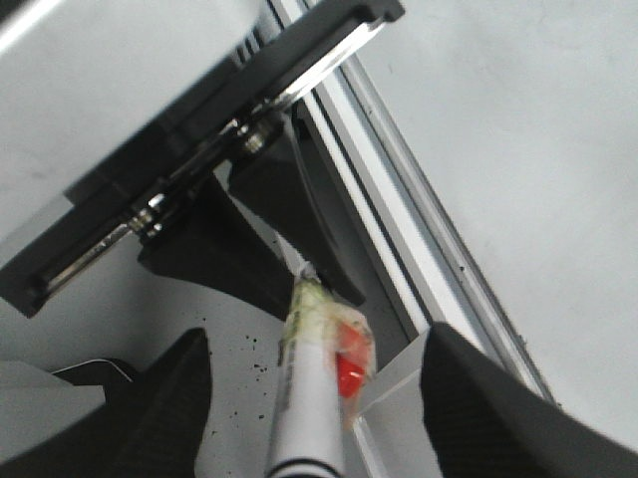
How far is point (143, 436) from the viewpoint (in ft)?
0.233

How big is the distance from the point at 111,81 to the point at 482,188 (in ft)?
0.695

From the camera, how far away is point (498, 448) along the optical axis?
74 millimetres

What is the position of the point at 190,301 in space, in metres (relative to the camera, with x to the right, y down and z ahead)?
(-0.308, 0.170, 1.142)

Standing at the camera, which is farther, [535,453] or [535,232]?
[535,232]

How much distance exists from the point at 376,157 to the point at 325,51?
230 mm

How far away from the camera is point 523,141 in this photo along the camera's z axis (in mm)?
214

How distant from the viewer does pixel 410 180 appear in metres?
0.310

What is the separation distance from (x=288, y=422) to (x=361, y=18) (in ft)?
0.365

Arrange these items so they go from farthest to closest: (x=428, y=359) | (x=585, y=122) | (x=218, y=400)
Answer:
(x=218, y=400)
(x=585, y=122)
(x=428, y=359)

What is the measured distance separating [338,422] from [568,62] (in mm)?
158

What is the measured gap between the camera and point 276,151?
0.141m

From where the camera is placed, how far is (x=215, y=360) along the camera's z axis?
108.4 cm

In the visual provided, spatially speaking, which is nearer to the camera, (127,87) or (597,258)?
(127,87)

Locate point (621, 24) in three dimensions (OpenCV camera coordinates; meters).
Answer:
(0.097, -0.067, 0.160)

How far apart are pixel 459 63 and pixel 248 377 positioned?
3.152 ft

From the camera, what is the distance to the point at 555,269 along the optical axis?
0.710ft

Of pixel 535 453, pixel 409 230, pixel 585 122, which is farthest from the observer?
pixel 409 230

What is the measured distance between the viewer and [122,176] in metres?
0.128

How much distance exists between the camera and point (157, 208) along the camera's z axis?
0.471 feet

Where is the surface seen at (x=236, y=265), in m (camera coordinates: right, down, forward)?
(-0.028, 0.012, 0.159)

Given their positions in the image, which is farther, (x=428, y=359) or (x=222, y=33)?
(x=428, y=359)

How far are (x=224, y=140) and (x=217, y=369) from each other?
1014 mm
